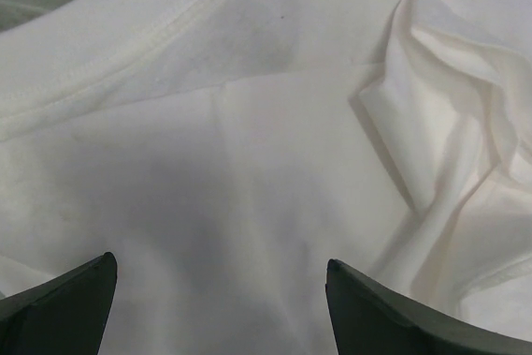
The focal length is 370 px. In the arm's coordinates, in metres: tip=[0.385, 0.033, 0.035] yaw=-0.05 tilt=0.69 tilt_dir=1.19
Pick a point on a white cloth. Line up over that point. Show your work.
White cloth: pixel (136, 136)
Going straight down, the gripper lands at: (209, 249)
Error right in the image ≈ -0.031 m
Error up in the image ≈ 0.052 m
Image right, in the arm's axes = (cos(yaw), sin(yaw)) = (cos(-0.05), sin(-0.05)) = (0.999, -0.050)
Image up, in the arm's axes = (-sin(yaw), cos(yaw)) = (0.050, 0.999)
Move = error right * image right + error up * image up = -0.031 * (0.999, -0.050) + 0.052 * (0.050, 0.999) = (-0.028, 0.053) m
Goal = tip + move = (0.385, 0.033) + (-0.028, 0.053) = (0.357, 0.086) m
Distance to move = sqrt((-0.028)^2 + 0.053^2) = 0.060 m
Lined up before the move (within 0.02 m)? 0.060 >= 0.02, so no
